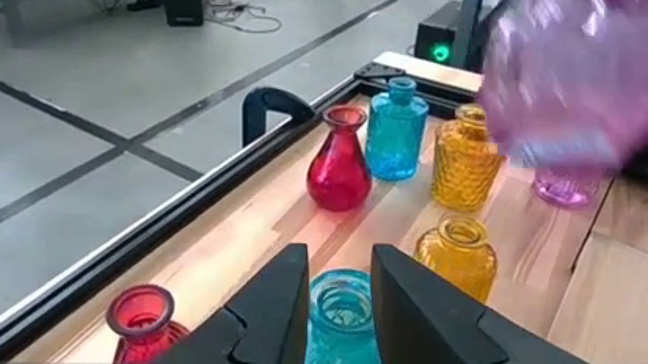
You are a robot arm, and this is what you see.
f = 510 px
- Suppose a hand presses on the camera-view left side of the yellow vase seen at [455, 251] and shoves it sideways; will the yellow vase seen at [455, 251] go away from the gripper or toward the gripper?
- Away from the gripper.
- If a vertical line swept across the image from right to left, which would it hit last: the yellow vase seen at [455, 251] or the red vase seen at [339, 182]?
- The red vase.
